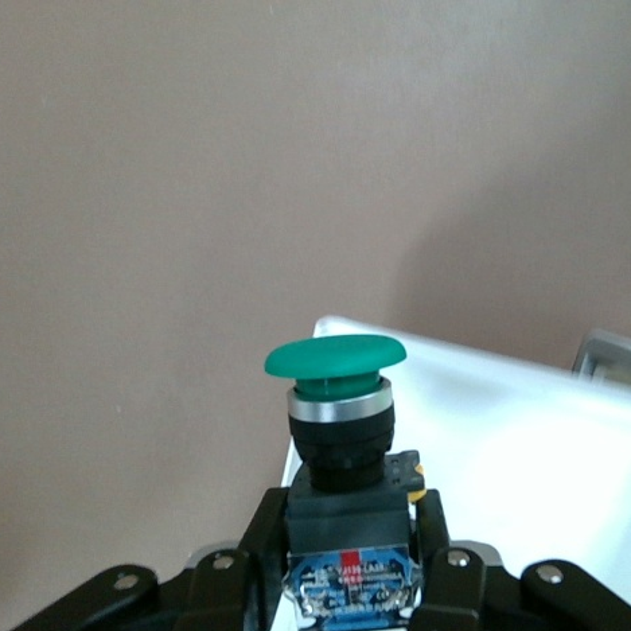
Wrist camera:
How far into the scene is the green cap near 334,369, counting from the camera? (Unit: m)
It's 0.138 m away.

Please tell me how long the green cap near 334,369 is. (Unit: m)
Roughly 0.036 m.

